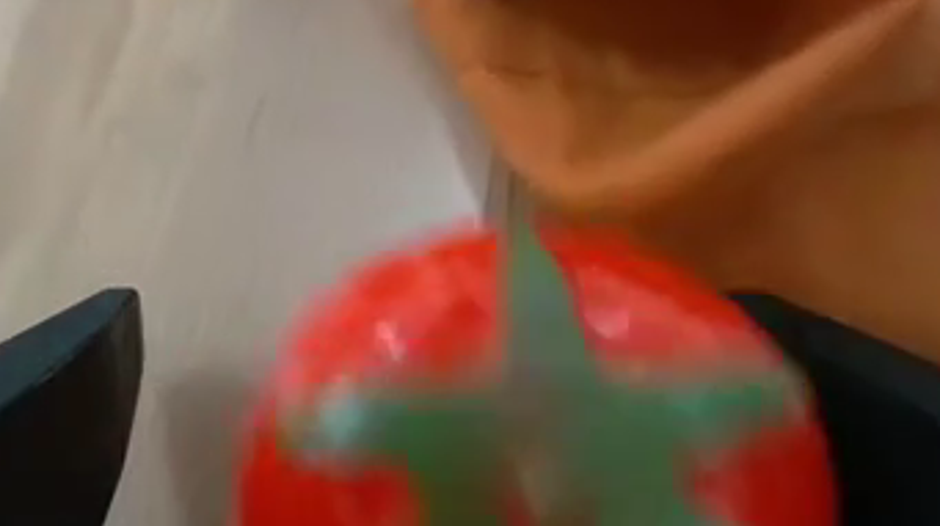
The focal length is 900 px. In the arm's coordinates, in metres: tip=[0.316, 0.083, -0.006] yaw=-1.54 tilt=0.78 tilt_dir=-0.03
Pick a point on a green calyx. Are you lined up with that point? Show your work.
Green calyx: at (563, 439)
Where the gripper would land, going straight down: (452, 337)
Error right in the picture ≈ 0.004 m
Error up in the picture ≈ -0.017 m
Picture right, in the arm's axes = (cos(yaw), sin(yaw)) = (cos(-1.54), sin(-1.54)) = (0.031, -1.000)
Picture up, in the arm's axes = (-sin(yaw), cos(yaw)) = (1.000, 0.031)
Move = error right × picture right + error up × picture up = 0.004 × (0.031, -1.000) + (-0.017) × (1.000, 0.031) = (-0.017, -0.005) m
New position = tip + move = (0.316, 0.083) + (-0.017, -0.005) = (0.299, 0.078) m
Distance to move = √((-0.017)² + (-0.005)²) = 0.018 m
Lined up (within 0.02 m)? 0.018 < 0.02, so yes
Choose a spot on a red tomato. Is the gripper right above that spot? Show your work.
Red tomato: at (403, 334)
Where the gripper would land, going straight down: (452, 337)
Error right in the picture ≈ -0.008 m
Error up in the picture ≈ -0.008 m
Picture right, in the arm's axes = (cos(yaw), sin(yaw)) = (cos(-1.54), sin(-1.54)) = (0.031, -1.000)
Picture up, in the arm's axes = (-sin(yaw), cos(yaw)) = (1.000, 0.031)
Move = error right × picture right + error up × picture up = -0.008 × (0.031, -1.000) + (-0.008) × (1.000, 0.031) = (-0.008, 0.008) m
New position = tip + move = (0.316, 0.083) + (-0.008, 0.008) = (0.308, 0.091) m
Distance to move = √((-0.008)² + 0.008²) = 0.011 m
Lined up (within 0.02 m)? 0.011 < 0.02, so yes
